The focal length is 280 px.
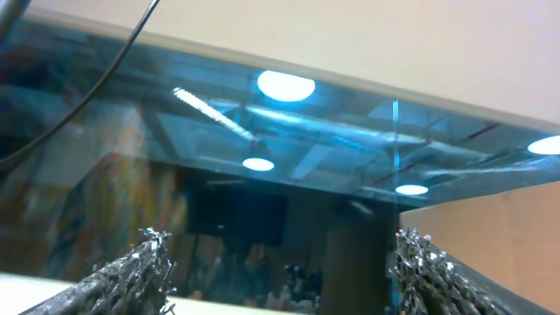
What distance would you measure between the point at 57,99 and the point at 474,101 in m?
1.87

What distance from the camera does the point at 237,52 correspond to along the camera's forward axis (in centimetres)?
121.1

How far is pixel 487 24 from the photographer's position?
1.31 m

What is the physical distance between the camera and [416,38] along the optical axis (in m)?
1.28

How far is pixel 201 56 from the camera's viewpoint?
3.999ft

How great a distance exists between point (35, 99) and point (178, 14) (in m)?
0.73

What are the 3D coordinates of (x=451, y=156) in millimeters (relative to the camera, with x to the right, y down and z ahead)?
(970, 0, 1575)

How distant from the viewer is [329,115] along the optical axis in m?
1.48

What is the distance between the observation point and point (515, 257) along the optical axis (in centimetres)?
62.6

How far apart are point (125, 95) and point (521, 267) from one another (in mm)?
1578

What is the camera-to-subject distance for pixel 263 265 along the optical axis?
1196 millimetres

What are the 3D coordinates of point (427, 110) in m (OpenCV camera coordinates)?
(0.721, -0.218, 1.357)

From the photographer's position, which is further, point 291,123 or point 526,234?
point 291,123

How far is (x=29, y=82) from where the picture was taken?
1229mm

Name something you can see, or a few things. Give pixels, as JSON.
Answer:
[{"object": "dark wire", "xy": [90, 94]}]

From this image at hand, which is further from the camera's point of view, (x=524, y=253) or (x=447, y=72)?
(x=447, y=72)

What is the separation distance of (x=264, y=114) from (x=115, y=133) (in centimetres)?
71.8
